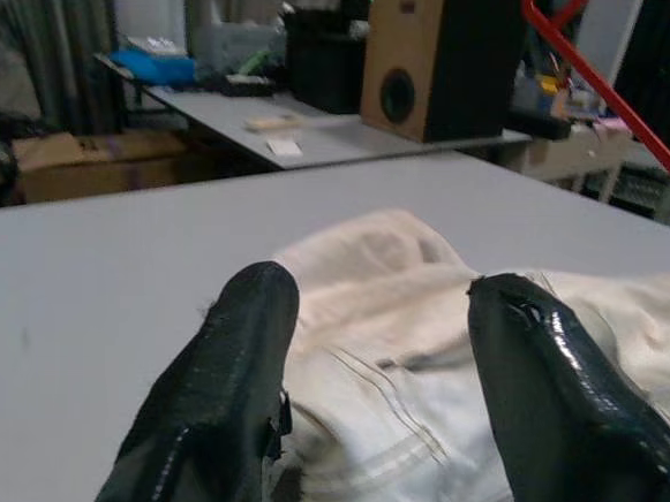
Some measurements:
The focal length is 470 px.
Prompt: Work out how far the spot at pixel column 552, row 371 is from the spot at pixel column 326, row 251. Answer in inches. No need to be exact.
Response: 14 inches

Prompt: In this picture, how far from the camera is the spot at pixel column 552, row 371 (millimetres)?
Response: 67 millimetres

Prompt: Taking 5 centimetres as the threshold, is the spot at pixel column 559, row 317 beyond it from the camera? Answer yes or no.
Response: Yes

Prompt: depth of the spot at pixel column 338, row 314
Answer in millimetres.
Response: 383 millimetres

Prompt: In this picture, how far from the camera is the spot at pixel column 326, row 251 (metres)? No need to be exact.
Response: 0.42 metres

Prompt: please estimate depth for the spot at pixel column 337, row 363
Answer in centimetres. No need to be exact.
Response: 23 centimetres

